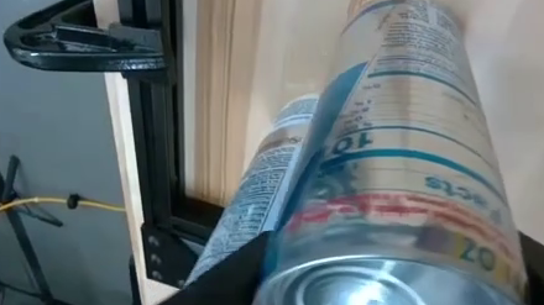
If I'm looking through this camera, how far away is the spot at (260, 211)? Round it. 13 cm
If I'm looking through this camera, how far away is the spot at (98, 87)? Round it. 142 cm
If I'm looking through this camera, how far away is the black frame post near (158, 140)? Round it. 23 cm
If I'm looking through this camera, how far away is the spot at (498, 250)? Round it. 6 cm
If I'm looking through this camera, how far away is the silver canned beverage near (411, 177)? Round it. 7 cm
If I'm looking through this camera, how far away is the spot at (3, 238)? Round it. 226 cm
